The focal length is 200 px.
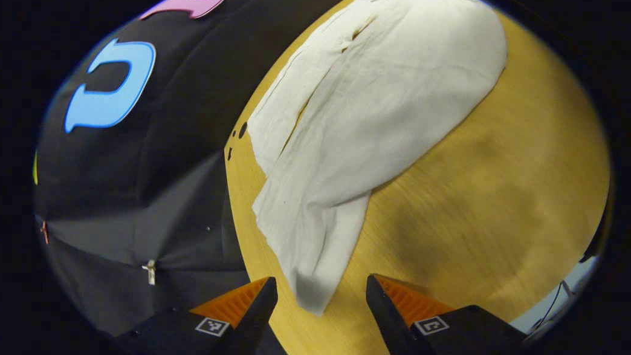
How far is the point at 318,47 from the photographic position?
1.015 feet

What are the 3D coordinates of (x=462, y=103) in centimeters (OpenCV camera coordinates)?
(11.3, -7.0, 10.8)

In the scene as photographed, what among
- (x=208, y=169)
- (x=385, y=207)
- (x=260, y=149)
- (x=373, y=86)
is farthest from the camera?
(x=208, y=169)

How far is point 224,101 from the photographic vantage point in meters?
0.518

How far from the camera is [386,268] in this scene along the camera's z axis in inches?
4.96

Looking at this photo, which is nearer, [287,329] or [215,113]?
[287,329]

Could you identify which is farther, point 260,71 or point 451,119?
point 260,71

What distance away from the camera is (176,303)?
386mm

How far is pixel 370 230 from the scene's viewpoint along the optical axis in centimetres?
14.8

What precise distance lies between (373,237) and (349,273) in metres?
0.045

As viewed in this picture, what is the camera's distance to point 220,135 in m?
0.599

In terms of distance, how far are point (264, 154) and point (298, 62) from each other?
0.795 feet

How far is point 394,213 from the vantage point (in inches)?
5.40

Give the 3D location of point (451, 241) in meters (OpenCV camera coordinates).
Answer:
(0.090, 0.046, 0.098)

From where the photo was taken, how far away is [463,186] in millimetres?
102

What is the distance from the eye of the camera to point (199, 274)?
0.512 meters

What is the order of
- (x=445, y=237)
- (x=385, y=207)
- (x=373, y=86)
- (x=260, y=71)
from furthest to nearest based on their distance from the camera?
(x=260, y=71)
(x=373, y=86)
(x=385, y=207)
(x=445, y=237)

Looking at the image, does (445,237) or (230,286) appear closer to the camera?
(445,237)

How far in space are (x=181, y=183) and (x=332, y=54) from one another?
631 mm

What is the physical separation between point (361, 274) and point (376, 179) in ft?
0.301

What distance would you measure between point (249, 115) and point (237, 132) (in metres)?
0.083

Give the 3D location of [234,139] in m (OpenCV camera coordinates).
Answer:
(-0.256, -0.140, 0.564)

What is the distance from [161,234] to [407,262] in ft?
2.412
